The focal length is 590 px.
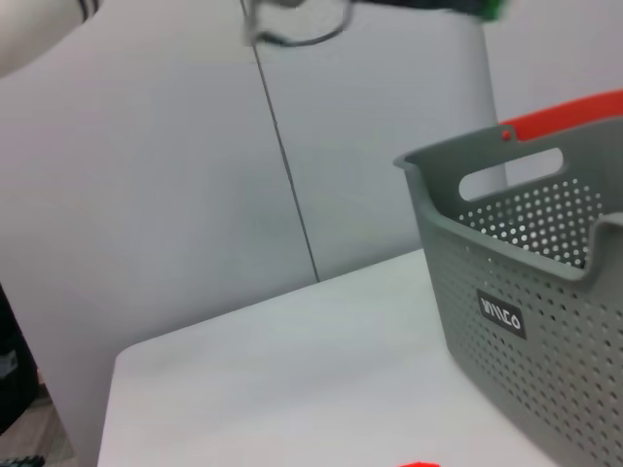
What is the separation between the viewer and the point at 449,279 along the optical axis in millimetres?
484

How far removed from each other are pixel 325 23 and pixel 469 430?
21.69 inches

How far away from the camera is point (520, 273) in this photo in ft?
1.186

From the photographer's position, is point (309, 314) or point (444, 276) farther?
point (309, 314)

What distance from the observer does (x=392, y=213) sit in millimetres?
874

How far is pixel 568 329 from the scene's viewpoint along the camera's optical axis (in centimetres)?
33.4

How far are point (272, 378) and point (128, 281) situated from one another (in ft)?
0.993

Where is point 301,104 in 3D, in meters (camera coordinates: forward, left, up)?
(0.808, 0.022, 0.180)

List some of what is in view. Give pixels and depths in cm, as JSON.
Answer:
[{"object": "bin", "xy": [544, 291], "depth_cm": 34.4}]

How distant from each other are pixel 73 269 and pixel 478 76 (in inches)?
24.60

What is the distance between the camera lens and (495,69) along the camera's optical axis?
0.837 meters

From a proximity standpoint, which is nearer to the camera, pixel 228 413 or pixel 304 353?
pixel 228 413

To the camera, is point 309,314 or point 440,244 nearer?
point 440,244

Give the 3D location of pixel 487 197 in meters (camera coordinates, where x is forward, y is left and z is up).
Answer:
(0.575, -0.165, 0.038)

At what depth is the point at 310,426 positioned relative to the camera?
525 millimetres

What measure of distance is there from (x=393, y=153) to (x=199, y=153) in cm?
27.6

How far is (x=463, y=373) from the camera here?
0.542 meters

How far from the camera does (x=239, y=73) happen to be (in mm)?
780
